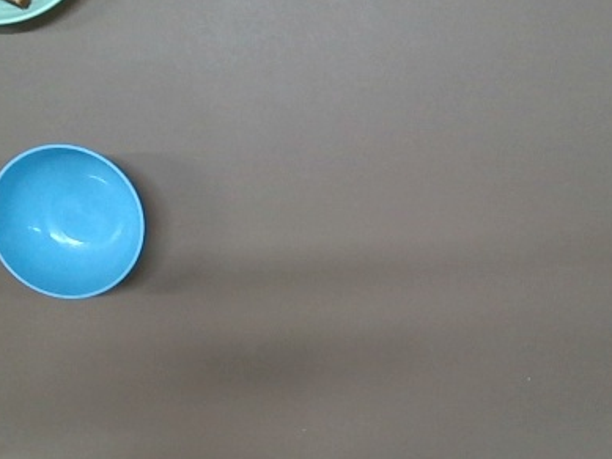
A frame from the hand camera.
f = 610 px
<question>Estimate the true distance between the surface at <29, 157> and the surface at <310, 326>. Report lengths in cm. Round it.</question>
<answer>30 cm</answer>
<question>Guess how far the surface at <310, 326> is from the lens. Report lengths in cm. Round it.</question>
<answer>61 cm</answer>
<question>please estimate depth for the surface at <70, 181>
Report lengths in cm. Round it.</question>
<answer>54 cm</answer>
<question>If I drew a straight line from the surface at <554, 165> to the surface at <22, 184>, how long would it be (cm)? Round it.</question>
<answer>49 cm</answer>
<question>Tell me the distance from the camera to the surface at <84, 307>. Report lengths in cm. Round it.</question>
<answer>59 cm</answer>
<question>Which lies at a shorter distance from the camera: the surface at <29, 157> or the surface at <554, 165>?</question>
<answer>the surface at <29, 157></answer>
